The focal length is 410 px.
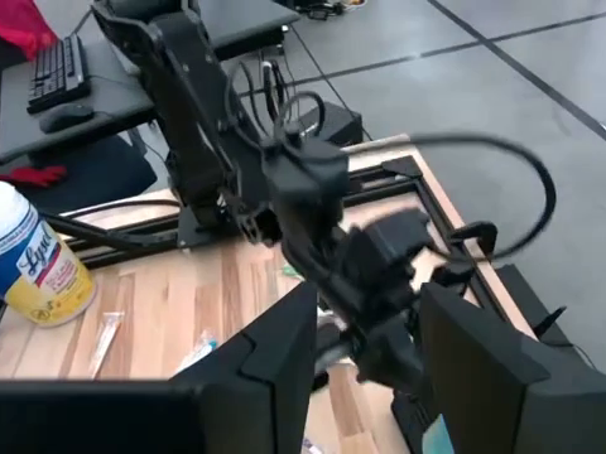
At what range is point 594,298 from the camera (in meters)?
1.438

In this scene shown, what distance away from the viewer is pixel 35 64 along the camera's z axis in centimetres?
125.6

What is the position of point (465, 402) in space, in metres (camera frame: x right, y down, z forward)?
(0.031, 0.033, 0.075)

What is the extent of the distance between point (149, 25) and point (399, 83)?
261.6 centimetres

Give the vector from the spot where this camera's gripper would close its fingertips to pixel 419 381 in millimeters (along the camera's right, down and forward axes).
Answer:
(65, 91, 175)

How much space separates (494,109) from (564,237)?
104.5 centimetres

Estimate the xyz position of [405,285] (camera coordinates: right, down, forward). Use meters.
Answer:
(0.080, 0.046, 0.313)

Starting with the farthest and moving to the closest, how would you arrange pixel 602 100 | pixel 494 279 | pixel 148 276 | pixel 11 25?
1. pixel 602 100
2. pixel 11 25
3. pixel 148 276
4. pixel 494 279

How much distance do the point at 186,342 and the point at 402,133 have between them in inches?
80.03

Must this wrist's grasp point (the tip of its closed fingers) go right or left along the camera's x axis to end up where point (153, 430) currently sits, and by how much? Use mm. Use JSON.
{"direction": "left", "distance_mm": 31}

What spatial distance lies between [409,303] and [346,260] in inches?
2.33

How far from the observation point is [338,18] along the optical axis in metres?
3.685

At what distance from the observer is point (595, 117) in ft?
7.092

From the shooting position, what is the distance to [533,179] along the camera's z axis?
1912mm

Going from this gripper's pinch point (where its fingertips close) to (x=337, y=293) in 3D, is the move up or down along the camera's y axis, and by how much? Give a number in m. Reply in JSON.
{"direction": "down", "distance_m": 0.033}

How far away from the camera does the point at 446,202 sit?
2.278 ft

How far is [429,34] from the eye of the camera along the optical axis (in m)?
3.188

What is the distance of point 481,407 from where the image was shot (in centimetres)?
6.9

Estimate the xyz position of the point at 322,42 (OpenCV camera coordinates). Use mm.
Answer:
(169, -1540, 3398)

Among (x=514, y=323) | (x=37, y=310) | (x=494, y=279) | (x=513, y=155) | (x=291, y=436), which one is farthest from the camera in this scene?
(x=513, y=155)

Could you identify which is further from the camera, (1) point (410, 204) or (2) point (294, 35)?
(2) point (294, 35)

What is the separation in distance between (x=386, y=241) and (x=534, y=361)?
0.729 ft

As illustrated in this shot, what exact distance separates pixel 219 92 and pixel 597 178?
2.088 metres

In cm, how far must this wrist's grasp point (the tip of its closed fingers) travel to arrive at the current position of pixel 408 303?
21.8

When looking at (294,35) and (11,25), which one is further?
(294,35)

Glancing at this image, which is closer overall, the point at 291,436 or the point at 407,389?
the point at 291,436

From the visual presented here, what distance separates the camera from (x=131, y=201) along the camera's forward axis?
0.846 m
